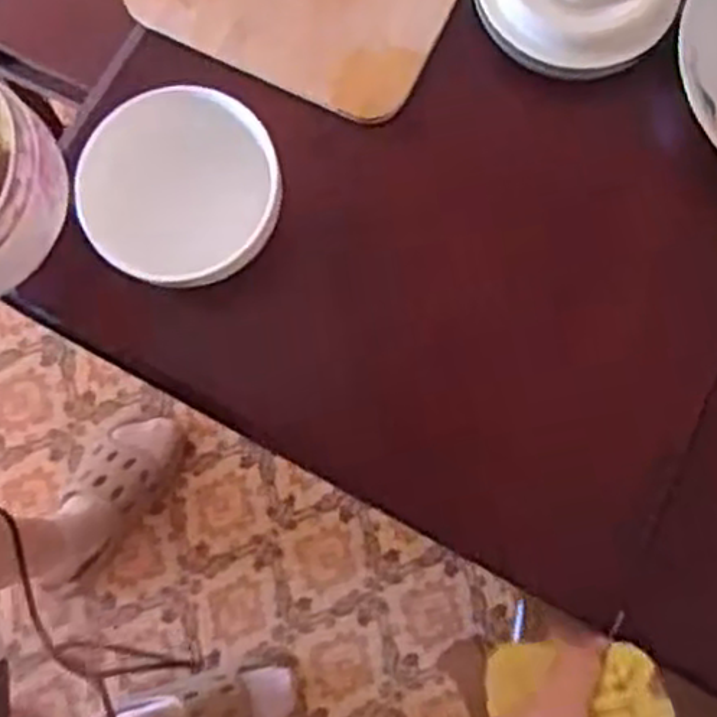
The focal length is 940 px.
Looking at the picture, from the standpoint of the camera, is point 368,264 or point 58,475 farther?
point 58,475

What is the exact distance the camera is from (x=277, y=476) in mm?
1355

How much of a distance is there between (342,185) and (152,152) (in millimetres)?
116

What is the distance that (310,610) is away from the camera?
1.34 metres

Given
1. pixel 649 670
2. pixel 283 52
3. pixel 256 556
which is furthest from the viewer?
pixel 256 556

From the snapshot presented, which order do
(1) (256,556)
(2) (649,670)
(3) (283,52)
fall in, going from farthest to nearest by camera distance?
(1) (256,556) > (3) (283,52) > (2) (649,670)

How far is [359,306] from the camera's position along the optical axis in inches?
22.81

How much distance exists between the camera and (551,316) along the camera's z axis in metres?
0.57

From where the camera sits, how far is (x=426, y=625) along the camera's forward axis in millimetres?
1335

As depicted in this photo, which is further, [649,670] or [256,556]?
[256,556]

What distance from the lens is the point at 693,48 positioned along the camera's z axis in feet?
1.76

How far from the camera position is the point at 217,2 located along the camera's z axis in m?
0.57

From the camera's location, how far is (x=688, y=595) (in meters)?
0.58

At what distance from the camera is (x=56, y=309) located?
1.864ft

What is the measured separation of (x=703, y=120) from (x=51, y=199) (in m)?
0.37

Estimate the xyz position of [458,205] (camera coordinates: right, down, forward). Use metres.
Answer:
(0.061, -0.096, 0.574)

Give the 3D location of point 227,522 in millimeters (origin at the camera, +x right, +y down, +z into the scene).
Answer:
(-175, 209, 1357)

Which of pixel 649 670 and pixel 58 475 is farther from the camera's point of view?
pixel 58 475

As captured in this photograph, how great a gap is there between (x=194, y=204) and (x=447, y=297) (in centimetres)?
16.3

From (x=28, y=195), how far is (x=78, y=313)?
166mm

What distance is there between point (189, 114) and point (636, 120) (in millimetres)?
269

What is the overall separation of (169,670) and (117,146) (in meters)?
0.95

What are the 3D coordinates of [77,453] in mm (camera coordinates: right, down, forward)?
(-382, 117, 1367)
